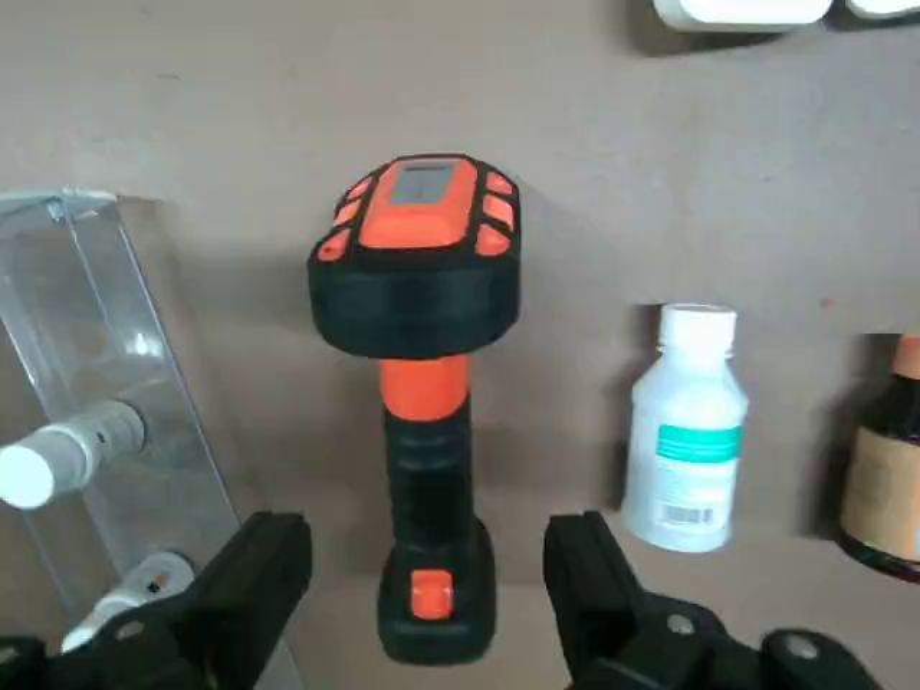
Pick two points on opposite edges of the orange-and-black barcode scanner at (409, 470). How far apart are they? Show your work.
Actual size ≈ 19.6 cm
Edges: (406, 660), (416, 155)
Size in the image = sqrt((416 - 406)^2 + (660 - 155)^2) = 505 px
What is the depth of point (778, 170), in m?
0.23
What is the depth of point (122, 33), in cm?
23.7
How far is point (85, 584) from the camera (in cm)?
29.7
